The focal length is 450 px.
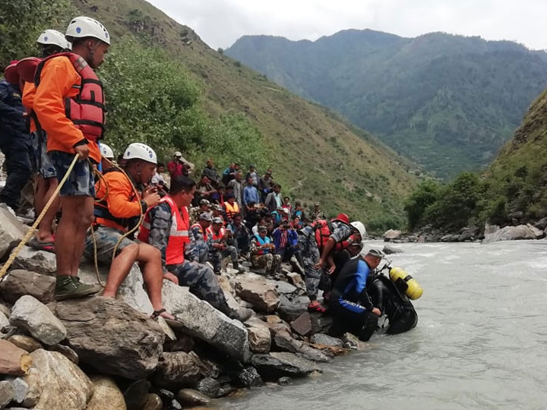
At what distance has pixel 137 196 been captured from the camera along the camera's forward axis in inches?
213

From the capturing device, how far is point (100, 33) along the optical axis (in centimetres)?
467

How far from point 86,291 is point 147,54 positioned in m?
27.6

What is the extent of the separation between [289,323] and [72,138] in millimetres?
5762

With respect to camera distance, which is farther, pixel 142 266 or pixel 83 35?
pixel 142 266

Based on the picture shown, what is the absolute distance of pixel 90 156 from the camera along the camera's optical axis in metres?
4.63

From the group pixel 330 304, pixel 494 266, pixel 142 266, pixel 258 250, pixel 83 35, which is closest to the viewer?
pixel 83 35

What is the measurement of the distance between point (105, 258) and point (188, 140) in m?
23.4

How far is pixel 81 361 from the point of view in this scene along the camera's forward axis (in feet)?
14.6

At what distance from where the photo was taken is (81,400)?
3963 mm

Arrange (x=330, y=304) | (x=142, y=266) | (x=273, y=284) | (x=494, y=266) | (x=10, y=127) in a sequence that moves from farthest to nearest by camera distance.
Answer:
1. (x=494, y=266)
2. (x=273, y=284)
3. (x=330, y=304)
4. (x=10, y=127)
5. (x=142, y=266)

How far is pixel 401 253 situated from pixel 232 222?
49.6 feet

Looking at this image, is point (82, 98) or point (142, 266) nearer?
point (82, 98)

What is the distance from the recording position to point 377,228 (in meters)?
71.6

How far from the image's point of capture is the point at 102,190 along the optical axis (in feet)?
18.4

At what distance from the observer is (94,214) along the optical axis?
18.8 ft

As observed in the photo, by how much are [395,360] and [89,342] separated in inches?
197

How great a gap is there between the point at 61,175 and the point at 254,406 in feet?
11.2

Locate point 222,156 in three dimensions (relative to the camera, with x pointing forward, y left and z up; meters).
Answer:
(31.14, 3.46, 3.31)

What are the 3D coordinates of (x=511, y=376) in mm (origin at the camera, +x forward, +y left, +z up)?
(6188, -3281, -2370)

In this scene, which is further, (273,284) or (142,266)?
(273,284)

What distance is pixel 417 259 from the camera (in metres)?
21.7

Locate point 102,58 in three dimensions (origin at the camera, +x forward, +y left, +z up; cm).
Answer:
(485, 182, 156)
